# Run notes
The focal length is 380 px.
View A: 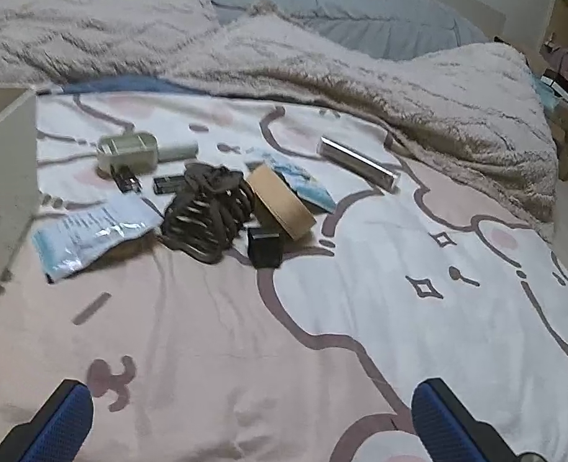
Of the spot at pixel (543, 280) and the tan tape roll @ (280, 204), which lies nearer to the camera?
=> The tan tape roll @ (280, 204)
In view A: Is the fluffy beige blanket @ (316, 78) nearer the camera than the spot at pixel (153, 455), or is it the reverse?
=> The spot at pixel (153, 455)
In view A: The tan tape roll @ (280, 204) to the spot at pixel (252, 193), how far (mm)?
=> ~32 mm
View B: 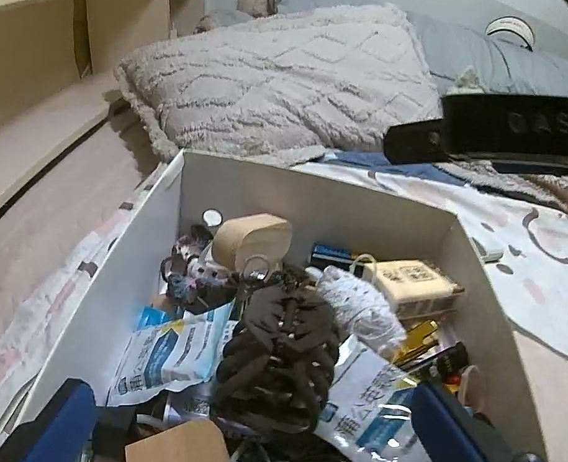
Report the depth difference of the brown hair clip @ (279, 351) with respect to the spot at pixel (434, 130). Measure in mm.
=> ~32 mm
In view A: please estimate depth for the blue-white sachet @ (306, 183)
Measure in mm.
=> ~375 mm
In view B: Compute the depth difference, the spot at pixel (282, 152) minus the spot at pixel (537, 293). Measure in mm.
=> ~155 mm
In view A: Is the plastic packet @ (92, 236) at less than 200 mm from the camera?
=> Nope
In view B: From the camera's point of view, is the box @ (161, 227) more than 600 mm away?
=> Nope
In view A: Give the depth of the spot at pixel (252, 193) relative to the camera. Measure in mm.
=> ~328 mm
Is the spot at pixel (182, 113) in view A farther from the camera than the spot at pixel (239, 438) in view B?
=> Yep
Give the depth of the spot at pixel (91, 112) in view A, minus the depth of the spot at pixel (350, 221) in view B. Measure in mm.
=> 84 mm
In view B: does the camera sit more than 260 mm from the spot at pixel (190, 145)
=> Yep
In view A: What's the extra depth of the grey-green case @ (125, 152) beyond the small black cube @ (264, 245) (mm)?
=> ~55 mm
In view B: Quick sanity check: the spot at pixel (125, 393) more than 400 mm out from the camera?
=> Nope
